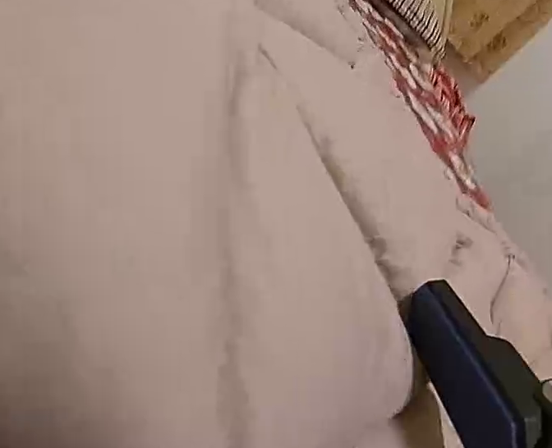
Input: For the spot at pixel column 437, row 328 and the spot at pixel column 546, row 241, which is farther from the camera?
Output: The spot at pixel column 546, row 241.
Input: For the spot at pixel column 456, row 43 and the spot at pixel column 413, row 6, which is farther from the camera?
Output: The spot at pixel column 456, row 43.
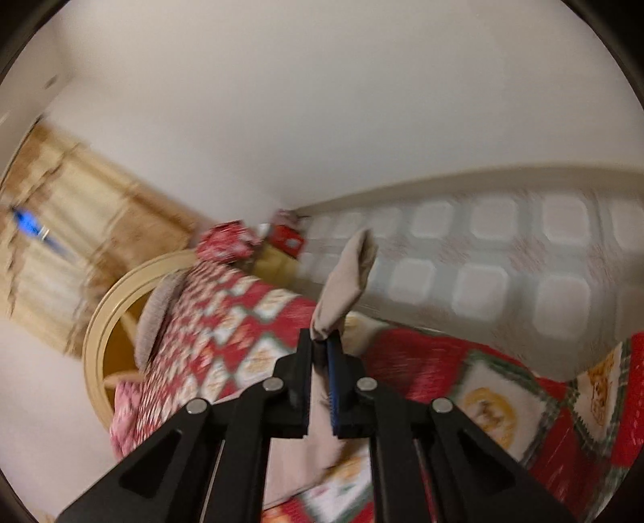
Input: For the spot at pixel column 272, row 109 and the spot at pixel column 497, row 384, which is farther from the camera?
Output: The spot at pixel column 272, row 109.
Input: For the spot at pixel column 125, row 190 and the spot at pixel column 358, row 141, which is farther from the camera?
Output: The spot at pixel column 125, row 190.
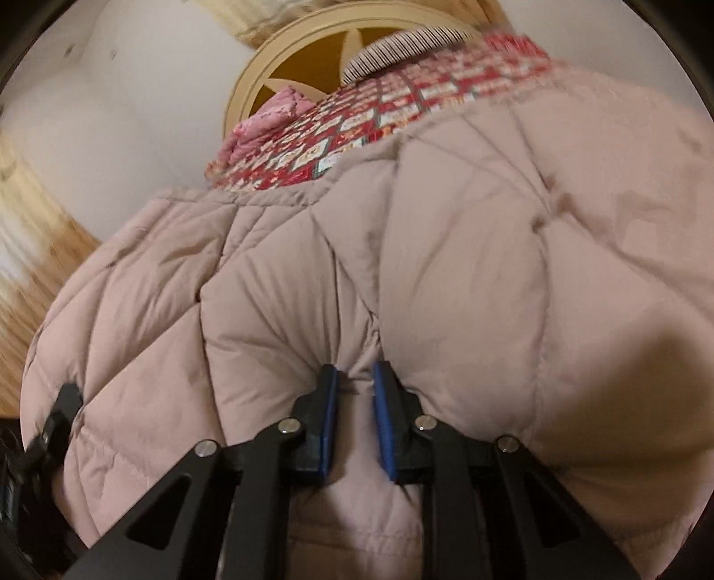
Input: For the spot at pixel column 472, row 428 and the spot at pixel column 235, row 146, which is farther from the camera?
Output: The spot at pixel column 235, row 146.
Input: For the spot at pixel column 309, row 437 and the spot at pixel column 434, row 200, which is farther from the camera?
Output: The spot at pixel column 434, row 200.
